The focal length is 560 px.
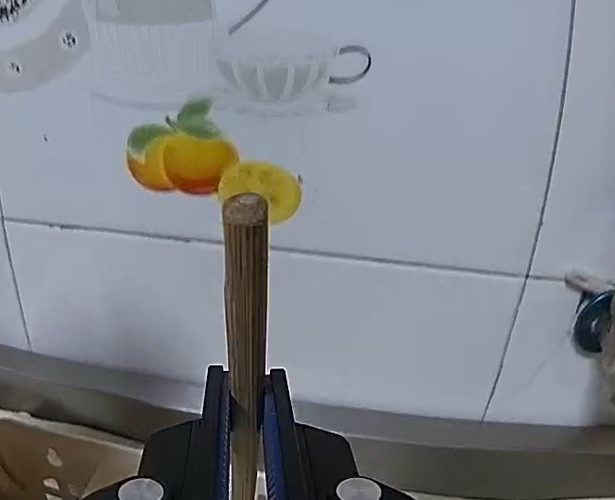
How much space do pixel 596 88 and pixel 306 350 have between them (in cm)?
22.8

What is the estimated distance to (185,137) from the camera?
11.61 inches

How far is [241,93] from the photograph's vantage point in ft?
0.919

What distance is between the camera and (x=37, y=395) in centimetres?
36.5

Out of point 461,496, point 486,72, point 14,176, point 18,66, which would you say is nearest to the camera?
point 486,72

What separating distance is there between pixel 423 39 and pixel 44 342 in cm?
32.7

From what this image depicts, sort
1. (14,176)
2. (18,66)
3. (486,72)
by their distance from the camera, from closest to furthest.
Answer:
1. (486,72)
2. (18,66)
3. (14,176)

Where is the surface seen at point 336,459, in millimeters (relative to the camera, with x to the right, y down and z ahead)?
(6, 37, 97)

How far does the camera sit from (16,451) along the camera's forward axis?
0.927 feet

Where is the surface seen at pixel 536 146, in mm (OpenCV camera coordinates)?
(119, -52, 271)

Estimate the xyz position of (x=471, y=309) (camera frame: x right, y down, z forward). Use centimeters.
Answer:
(9.6, 3.4, 31.9)

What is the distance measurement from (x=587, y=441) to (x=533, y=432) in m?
0.041

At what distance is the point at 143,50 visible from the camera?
27.5cm

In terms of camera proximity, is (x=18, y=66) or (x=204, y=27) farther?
(x=18, y=66)

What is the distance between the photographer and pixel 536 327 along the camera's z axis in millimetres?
319

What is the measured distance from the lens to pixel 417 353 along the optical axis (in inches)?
13.29

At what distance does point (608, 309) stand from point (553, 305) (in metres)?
0.034

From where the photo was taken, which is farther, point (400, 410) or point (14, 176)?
point (400, 410)

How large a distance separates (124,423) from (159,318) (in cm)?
8.4

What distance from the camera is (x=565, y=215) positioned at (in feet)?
0.933

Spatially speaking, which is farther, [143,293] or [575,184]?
[143,293]

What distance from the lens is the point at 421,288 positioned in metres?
0.317

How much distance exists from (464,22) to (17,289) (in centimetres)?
33.3
